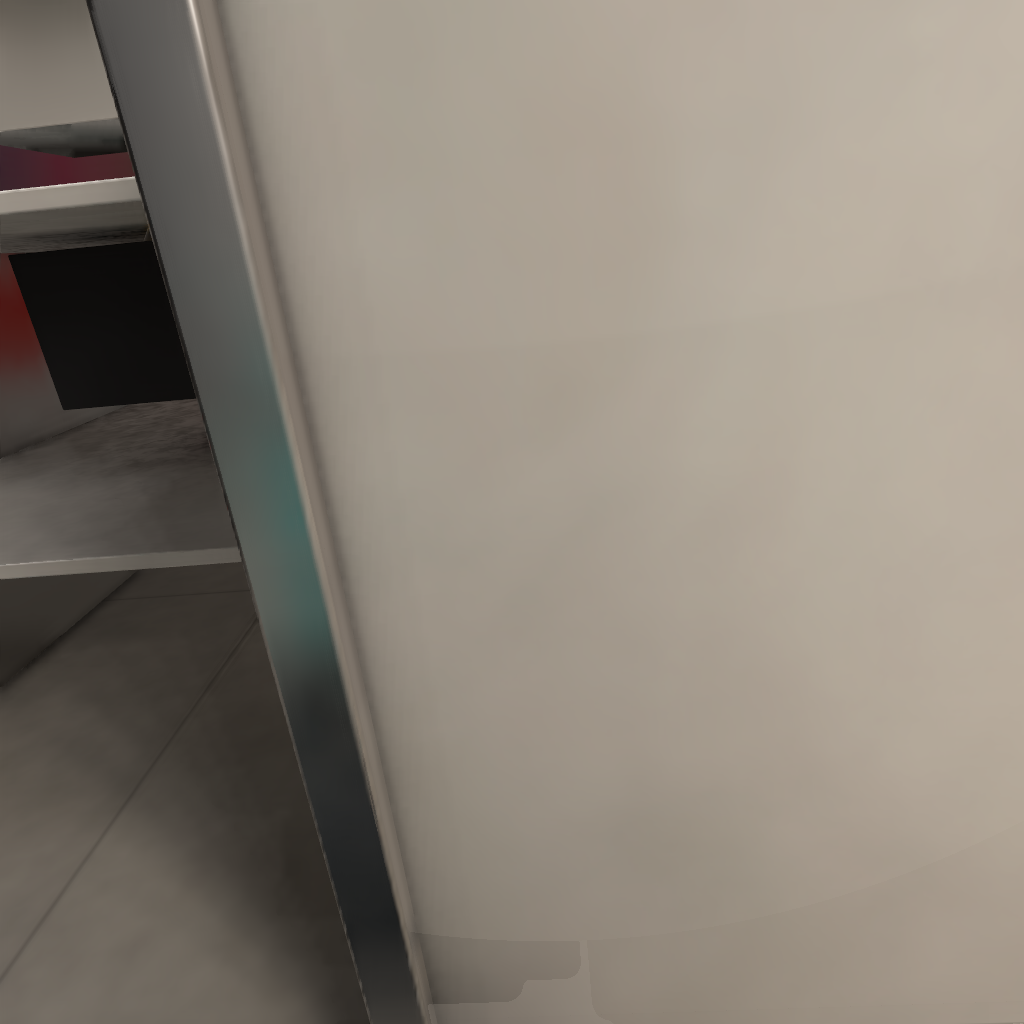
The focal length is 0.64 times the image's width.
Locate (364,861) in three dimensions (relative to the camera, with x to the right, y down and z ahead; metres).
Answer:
(-0.095, 0.225, 0.425)

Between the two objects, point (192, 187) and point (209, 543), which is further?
point (209, 543)

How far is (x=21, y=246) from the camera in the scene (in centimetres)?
110.6

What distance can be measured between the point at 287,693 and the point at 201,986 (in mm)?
500

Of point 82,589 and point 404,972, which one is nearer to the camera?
point 404,972

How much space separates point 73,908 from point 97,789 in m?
0.200

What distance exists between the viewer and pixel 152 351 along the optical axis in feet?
3.149

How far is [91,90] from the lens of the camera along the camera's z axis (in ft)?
2.812

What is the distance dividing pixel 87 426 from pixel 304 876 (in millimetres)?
1110

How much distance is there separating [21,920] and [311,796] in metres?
0.619

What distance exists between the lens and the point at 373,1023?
490 mm

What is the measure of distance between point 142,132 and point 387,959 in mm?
509

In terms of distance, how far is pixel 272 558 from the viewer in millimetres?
342

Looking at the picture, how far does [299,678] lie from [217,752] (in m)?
0.728

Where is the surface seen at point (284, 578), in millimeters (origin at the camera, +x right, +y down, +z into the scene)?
(-119, 35, 346)

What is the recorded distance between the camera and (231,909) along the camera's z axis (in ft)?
2.406

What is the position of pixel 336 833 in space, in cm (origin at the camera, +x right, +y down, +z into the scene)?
(-11.1, 20.3, 41.6)

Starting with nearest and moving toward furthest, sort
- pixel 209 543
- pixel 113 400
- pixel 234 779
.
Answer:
pixel 209 543, pixel 234 779, pixel 113 400

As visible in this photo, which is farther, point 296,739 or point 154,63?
point 296,739

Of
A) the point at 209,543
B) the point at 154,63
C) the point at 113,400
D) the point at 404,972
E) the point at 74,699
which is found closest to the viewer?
the point at 154,63

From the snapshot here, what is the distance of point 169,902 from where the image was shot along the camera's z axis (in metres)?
0.749

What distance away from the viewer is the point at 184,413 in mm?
1445

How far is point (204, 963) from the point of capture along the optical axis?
0.679 m
